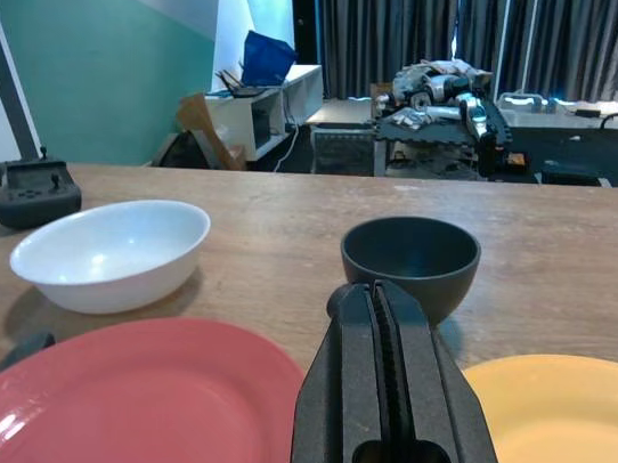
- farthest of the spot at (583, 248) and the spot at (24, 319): The spot at (583, 248)
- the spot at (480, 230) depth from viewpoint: 486 millimetres
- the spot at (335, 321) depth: 85 millimetres
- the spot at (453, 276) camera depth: 281 millimetres
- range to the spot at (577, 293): 375 millimetres
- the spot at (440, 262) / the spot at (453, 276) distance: 73 millimetres
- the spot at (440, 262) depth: 352 millimetres
